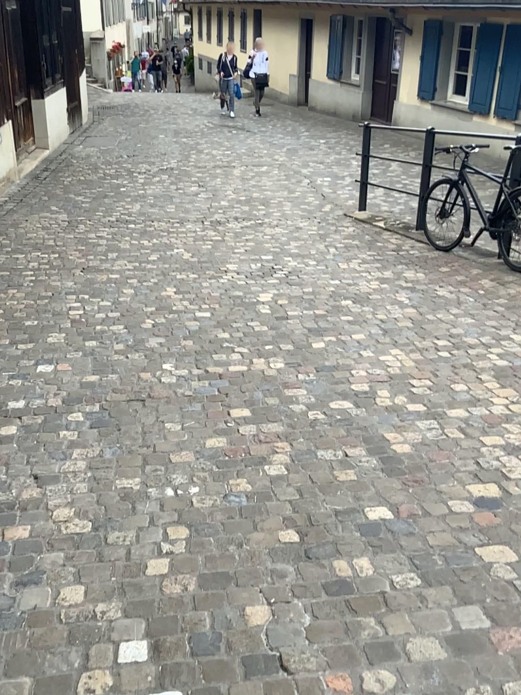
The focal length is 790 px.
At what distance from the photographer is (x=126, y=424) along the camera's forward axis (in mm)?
3531

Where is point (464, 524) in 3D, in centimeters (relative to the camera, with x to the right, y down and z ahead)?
(69, 60, 269)

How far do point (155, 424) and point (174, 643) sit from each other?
4.98 ft

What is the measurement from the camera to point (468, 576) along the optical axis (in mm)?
2388

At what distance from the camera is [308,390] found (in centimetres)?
387

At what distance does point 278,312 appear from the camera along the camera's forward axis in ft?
16.3

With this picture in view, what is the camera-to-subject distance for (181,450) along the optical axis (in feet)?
10.8

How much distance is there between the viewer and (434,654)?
2.04 m

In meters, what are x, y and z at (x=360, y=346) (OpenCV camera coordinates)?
(0.56, -0.01, 4.44)

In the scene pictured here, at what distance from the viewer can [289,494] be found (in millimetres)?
2911

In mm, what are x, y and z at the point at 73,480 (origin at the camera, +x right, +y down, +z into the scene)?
(-725, 516, 3031)

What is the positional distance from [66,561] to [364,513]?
3.39 ft

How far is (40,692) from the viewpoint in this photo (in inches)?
75.7

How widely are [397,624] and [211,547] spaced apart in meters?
0.68

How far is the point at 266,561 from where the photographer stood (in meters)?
2.48
